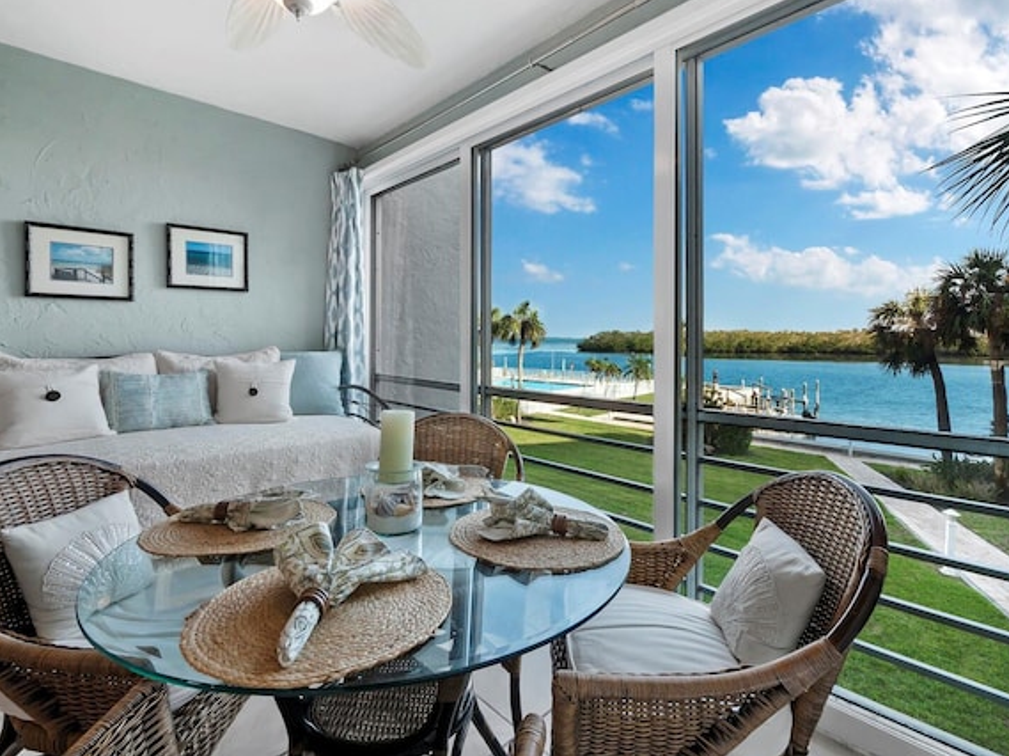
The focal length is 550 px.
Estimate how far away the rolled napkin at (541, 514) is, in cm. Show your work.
Edges: (478, 529), (608, 528)
Real size ≈ 29.3 cm
Apparent size = √((608 − 478)² + (529 − 528)²) = 130 px
Distance from the camera = focal length × real size / apparent size = 550 × 29.3 / 130 = 124.0 cm
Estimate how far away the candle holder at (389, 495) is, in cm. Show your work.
Edges: (377, 461), (377, 534)
Real size ≈ 16.8 cm
Apparent size = 534 − 461 = 73 px
Distance from the camera = focal length × real size / apparent size = 550 × 16.8 / 73 = 126.6 cm
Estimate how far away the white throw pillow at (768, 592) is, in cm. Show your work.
Edges: (803, 547), (734, 658)
Real size ≈ 28.4 cm
Apparent size = √((803 − 734)² + (658 − 547)²) = 131 px
Distance from the camera = focal length × real size / apparent size = 550 × 28.4 / 131 = 119.2 cm
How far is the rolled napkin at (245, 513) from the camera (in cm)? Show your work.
Edges: (171, 517), (303, 510)
Real size ≈ 30.4 cm
Apparent size = √((303 − 171)² + (517 − 510)²) = 132 px
Distance from the camera = focal length × real size / apparent size = 550 × 30.4 / 132 = 126.7 cm
